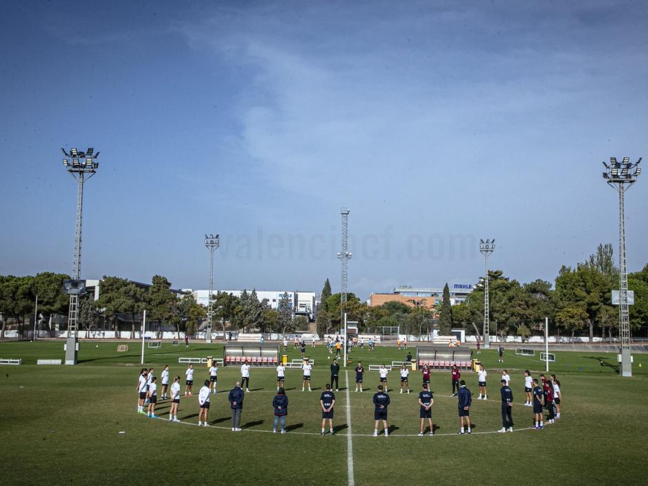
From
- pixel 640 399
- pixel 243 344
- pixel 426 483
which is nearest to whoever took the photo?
pixel 426 483

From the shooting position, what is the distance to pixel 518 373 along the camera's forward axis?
48.5 meters

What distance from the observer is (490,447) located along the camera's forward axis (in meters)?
18.5

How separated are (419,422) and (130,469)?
38.6 ft

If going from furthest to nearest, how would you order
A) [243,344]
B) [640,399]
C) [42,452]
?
[243,344] → [640,399] → [42,452]

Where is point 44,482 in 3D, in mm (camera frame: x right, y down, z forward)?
(-6550, 5631, 14199)

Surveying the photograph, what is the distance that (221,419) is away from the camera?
2348 cm

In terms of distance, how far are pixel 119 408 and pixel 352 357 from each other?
137ft

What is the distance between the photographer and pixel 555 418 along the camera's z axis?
24.3 metres

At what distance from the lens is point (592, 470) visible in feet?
51.5

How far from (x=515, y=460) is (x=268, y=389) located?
20040 mm

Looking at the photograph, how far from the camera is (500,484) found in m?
14.1

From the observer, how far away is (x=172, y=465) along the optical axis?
1582cm

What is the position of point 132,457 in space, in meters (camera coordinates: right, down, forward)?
(-5.34, 6.01, 16.81)

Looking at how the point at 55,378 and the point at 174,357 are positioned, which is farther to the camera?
the point at 174,357

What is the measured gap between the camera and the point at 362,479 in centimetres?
1456

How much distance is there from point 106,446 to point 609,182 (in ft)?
146

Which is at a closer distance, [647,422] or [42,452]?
[42,452]

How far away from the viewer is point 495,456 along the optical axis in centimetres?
1733

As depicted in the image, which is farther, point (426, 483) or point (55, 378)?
point (55, 378)

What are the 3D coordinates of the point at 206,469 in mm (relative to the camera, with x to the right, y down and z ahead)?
(-3017, 5855, 15454)

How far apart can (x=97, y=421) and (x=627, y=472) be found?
59.4 ft

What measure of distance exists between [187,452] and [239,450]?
1499 millimetres
